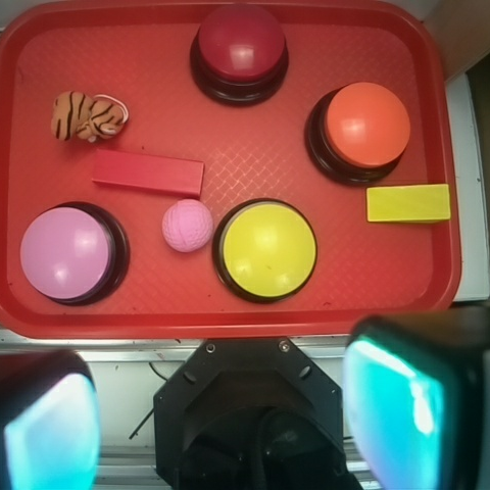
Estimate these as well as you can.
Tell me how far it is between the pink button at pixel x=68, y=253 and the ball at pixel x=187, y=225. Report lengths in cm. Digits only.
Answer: 9.3
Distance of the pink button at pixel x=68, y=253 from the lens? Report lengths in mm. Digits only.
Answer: 252
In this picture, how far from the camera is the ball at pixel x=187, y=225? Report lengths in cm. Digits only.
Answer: 24.9
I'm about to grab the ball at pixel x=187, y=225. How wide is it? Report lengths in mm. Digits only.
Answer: 38
